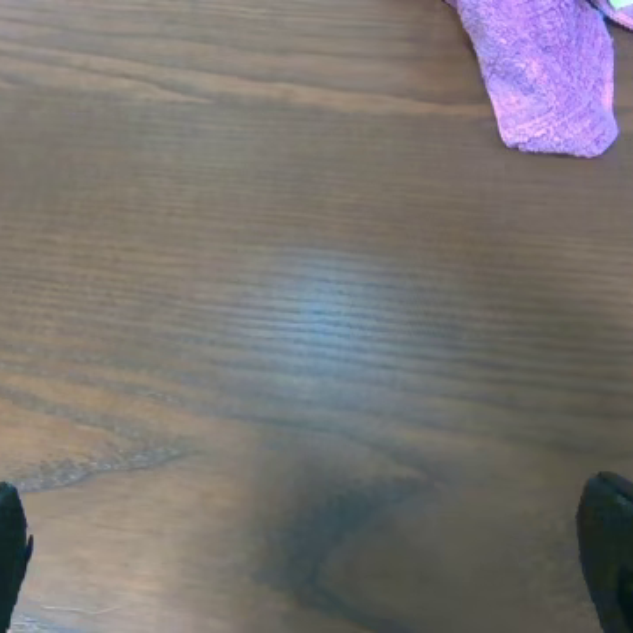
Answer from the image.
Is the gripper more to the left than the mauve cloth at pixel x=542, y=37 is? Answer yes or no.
yes
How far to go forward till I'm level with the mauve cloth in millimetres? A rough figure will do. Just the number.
221
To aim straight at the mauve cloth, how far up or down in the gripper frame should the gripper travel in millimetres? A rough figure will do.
up: 79
